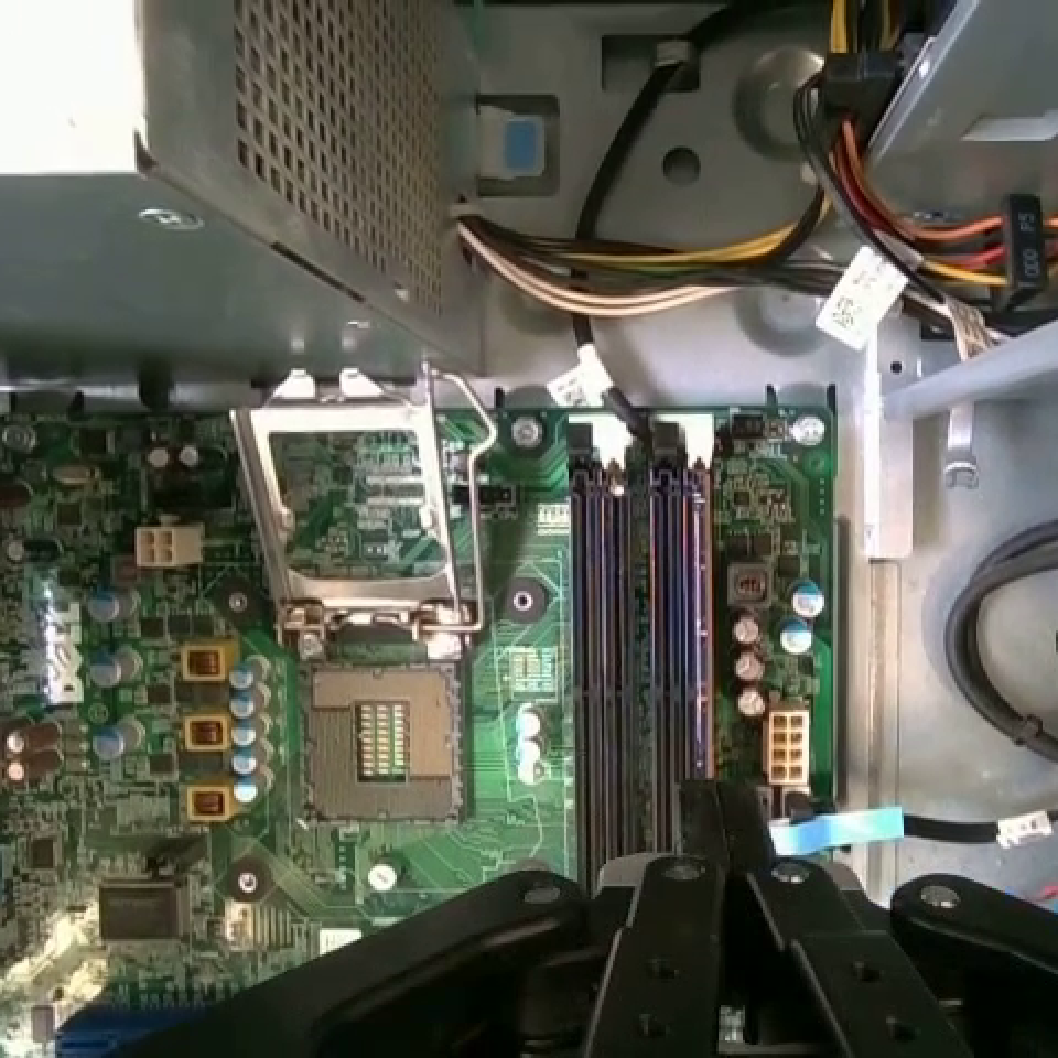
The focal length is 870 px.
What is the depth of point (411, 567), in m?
0.23
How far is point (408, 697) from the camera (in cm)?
22.5
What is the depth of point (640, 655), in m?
0.22
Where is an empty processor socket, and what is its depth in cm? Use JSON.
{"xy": [382, 739], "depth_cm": 22.8}
